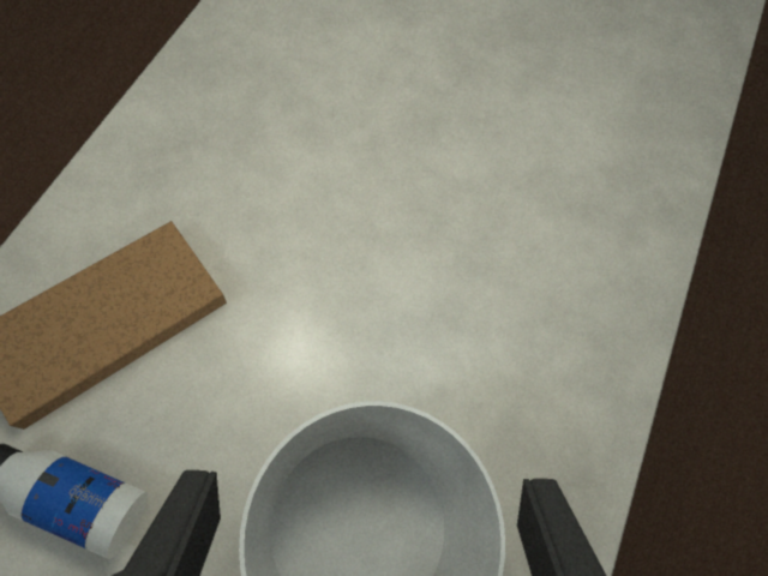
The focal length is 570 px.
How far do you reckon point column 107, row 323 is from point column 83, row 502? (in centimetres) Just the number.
13
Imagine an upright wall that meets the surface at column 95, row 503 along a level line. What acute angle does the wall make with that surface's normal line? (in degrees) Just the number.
17
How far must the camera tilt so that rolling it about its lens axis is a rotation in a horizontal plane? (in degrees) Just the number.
21
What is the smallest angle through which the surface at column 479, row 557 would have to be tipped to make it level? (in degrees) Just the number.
87
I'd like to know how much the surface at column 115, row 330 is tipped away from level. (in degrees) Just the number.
0
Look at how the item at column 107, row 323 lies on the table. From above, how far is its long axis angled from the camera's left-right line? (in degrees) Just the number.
37
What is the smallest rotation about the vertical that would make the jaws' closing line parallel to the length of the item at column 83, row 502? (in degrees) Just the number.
21
